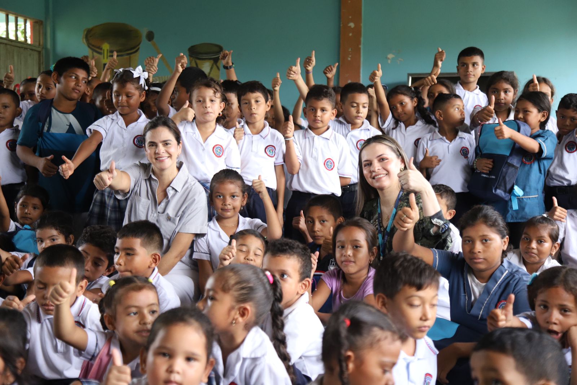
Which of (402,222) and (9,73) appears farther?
(9,73)

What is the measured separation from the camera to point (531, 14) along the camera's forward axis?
6699 mm

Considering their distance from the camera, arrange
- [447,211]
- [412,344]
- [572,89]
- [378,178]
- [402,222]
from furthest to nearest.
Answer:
[572,89]
[447,211]
[378,178]
[402,222]
[412,344]

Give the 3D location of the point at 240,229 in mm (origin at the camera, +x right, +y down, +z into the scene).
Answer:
(-272, 213, 3125)

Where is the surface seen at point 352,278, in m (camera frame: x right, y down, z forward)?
(0.30, 0.40, 2.55)

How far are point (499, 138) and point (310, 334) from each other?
1886 mm

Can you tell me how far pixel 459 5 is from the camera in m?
6.88

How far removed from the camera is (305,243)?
11.2 feet

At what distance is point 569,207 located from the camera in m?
3.57

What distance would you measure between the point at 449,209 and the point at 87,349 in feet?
7.51

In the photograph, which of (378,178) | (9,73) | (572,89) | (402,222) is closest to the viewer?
(402,222)

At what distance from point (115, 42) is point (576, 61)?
20.2 feet

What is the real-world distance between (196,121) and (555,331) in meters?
2.36

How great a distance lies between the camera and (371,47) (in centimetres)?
717

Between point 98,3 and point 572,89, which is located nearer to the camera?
point 572,89

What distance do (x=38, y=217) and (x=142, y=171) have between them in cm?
97

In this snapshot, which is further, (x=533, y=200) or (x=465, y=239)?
(x=533, y=200)

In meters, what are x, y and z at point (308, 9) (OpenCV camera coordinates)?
(0.27, -2.46, 7.39)

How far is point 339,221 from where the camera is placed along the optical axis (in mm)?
3270

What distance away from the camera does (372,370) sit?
4.83ft

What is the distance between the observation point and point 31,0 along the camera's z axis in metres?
7.88

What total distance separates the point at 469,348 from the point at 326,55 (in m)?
5.72

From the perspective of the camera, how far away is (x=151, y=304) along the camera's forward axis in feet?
6.64
